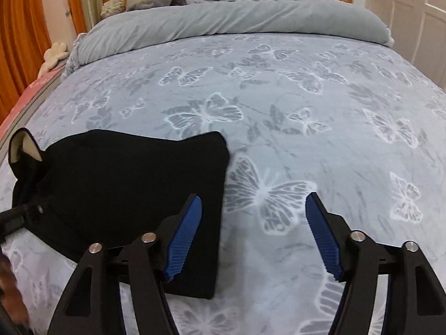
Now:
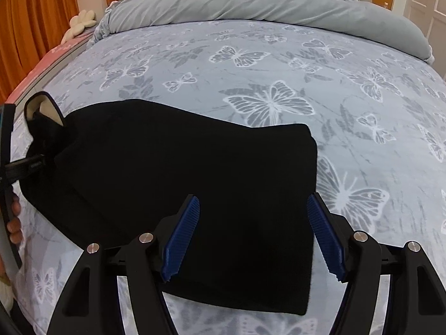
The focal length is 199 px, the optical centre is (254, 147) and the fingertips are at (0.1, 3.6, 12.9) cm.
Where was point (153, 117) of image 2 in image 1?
[107, 143]
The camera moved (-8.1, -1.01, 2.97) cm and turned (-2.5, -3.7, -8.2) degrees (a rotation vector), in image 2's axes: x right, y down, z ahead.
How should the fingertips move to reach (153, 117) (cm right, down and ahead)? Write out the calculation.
Match in image 1: (107, 143)
Lens distortion: too large to triangulate
Depth ≈ 25.1 cm
Right of the camera ≈ -14.1 cm
Down from the camera ≈ -4.1 cm
Offset = (right, down, depth) - fingertips = (-14.1, -4.1, 25.1) - (0.1, 3.6, 12.9) = (-14.2, -7.7, 12.2) cm
If I closed now, would that point be between the fingertips? no
